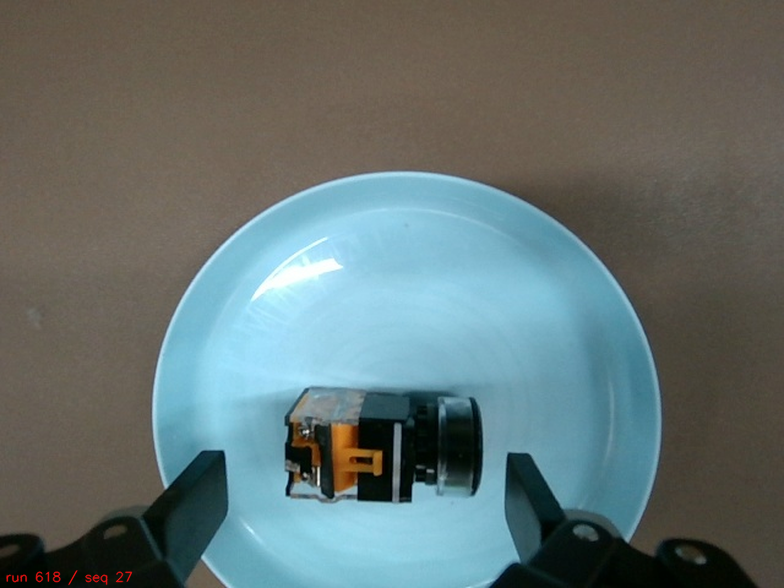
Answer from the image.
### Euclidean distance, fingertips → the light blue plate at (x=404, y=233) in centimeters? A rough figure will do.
9cm

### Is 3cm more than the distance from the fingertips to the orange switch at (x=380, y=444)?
yes

